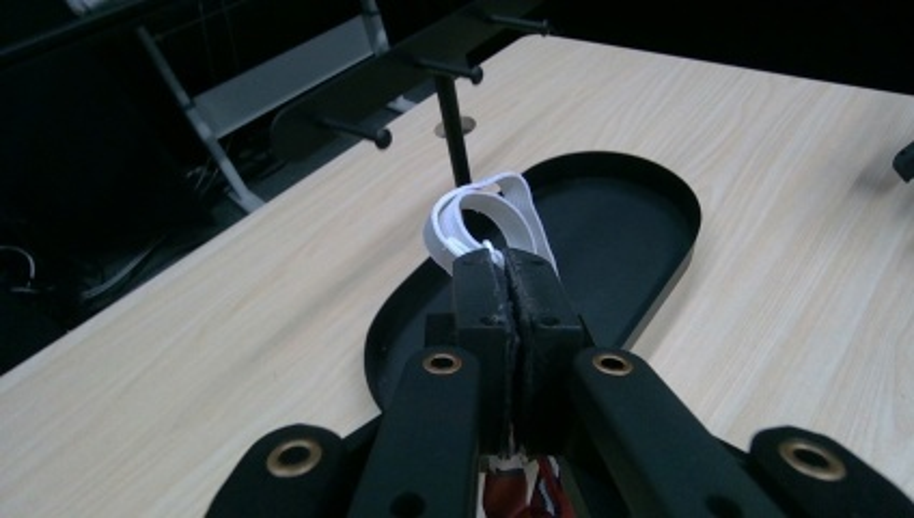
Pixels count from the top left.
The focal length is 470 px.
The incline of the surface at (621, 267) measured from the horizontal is 1°.
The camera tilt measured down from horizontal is 45°.
